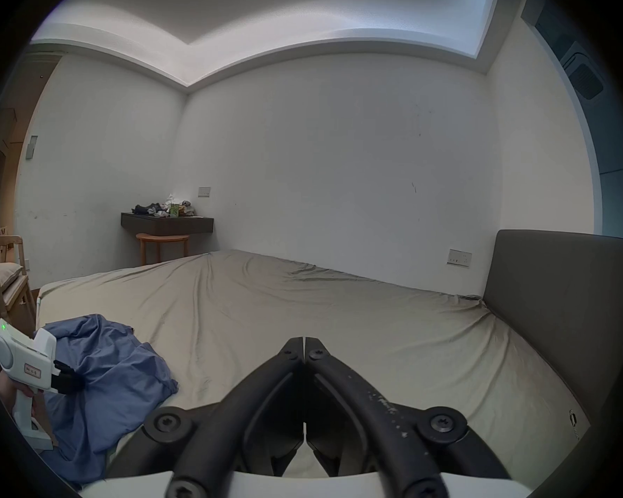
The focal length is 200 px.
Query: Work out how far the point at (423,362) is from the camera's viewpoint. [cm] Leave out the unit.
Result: 45.6
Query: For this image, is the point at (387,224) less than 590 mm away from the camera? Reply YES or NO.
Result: NO
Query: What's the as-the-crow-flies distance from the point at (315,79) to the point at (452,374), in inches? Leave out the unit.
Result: 79.0
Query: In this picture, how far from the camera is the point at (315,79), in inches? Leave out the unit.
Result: 50.0
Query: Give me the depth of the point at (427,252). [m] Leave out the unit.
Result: 1.166
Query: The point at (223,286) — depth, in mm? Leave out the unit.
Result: 831
